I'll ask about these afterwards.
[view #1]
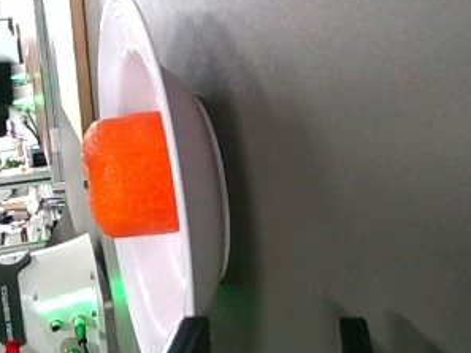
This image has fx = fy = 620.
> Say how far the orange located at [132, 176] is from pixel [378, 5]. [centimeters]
Roughly 17.5 cm
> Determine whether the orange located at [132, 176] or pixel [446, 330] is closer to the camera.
Pixel [446, 330]
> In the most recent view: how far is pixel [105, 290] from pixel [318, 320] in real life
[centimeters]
Roughly 70.2 cm
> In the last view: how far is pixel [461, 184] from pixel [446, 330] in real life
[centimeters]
Roughly 3.8 cm
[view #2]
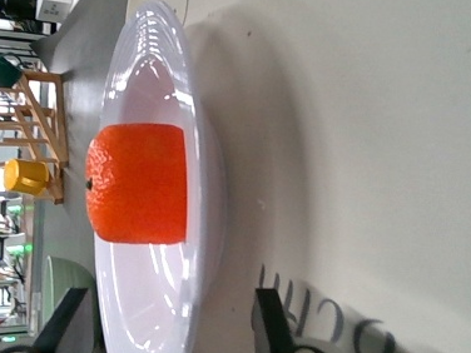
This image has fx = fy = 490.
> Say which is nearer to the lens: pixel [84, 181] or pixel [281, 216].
Pixel [281, 216]
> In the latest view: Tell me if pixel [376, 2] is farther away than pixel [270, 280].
No
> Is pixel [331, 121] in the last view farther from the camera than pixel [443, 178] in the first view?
Yes
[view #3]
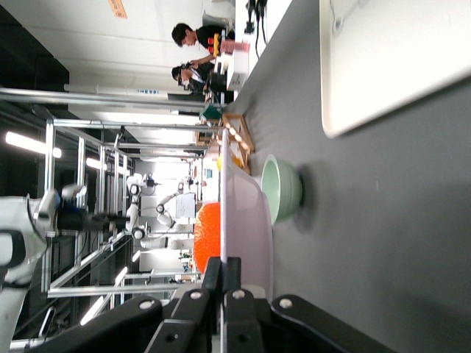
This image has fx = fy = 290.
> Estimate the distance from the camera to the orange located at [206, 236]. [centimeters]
Roughly 21.7 cm
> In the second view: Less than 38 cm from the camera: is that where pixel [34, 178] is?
No
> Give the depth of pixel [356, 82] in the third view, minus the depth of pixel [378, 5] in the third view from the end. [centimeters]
21.7 cm
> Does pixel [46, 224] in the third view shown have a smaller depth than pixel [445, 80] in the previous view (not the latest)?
No
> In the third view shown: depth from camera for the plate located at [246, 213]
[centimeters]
Roughly 18.9 cm
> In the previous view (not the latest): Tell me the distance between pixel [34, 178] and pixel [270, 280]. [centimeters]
Roughly 85.1 cm
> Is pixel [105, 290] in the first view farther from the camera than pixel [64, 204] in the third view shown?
Yes
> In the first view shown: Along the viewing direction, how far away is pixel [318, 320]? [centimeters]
Roughly 21.7 cm
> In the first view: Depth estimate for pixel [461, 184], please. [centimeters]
Roughly 13.4 cm
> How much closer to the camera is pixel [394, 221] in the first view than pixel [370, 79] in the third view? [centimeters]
17.9 cm
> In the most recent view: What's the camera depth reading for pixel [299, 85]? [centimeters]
Roughly 58.3 cm
